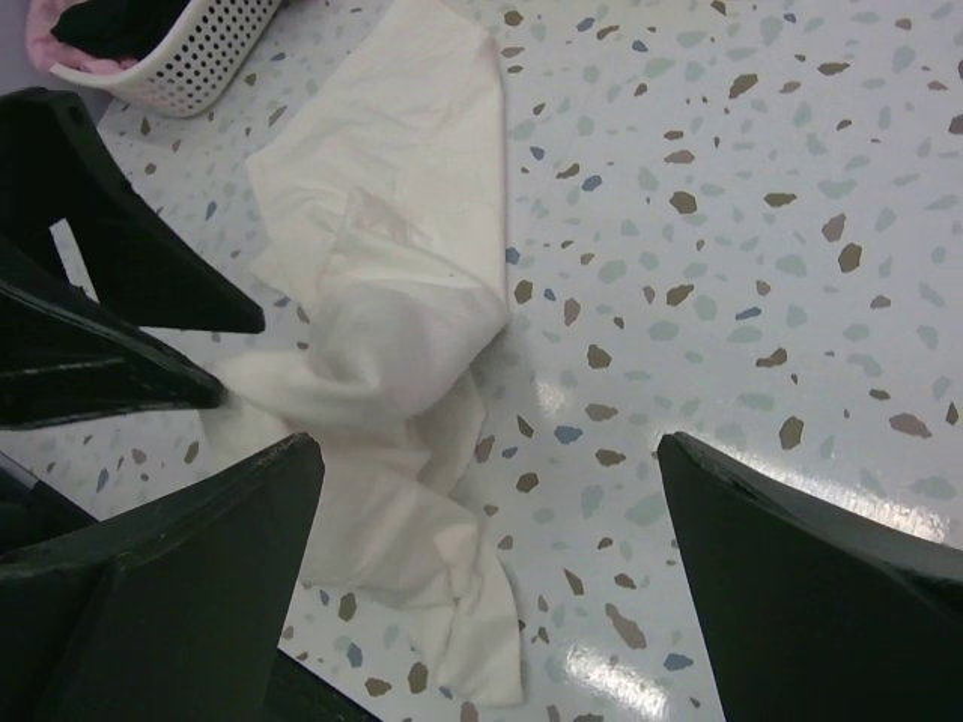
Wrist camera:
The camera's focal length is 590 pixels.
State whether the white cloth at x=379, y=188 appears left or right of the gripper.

The white cloth at x=379, y=188 is positioned to the gripper's left.

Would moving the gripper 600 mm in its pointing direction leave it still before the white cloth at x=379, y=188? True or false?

False.

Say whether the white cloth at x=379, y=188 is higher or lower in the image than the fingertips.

In the image, the white cloth at x=379, y=188 appears higher than the fingertips.

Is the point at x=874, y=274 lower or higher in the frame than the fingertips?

The point at x=874, y=274 is higher in the frame.

